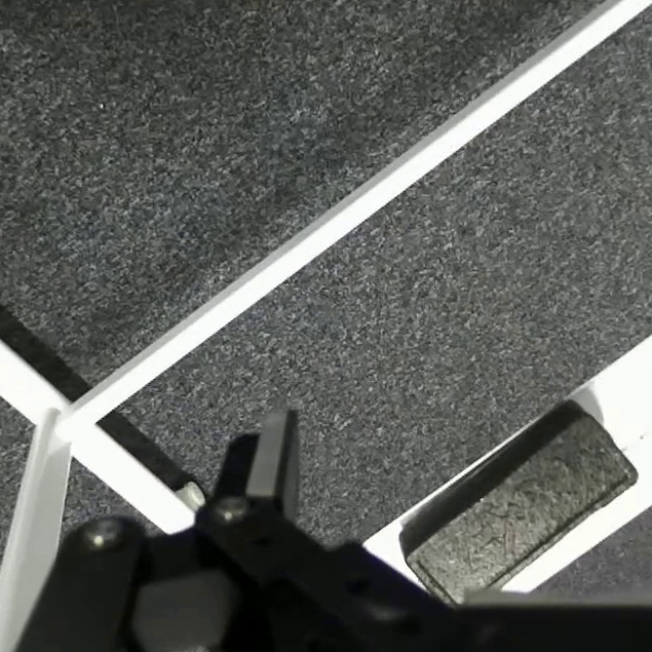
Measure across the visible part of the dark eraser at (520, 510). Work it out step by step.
Physical span ≈ 5.8 cm
Edges: (480, 460), (549, 547)
Apparent span = √((549 − 480)² + (547 − 460)²) = 111 px
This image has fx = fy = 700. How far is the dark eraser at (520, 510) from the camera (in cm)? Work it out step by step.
Distance = focal length × physical span / apparent span = 700 × 5.8 / 111 = 36.6 cm
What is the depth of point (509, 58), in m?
1.105
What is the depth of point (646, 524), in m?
1.673
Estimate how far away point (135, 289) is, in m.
1.100
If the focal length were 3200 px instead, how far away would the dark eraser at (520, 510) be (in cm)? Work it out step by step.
Distance = focal length × physical span / apparent span = 3200 × 5.8 / 111 = 167.2 cm
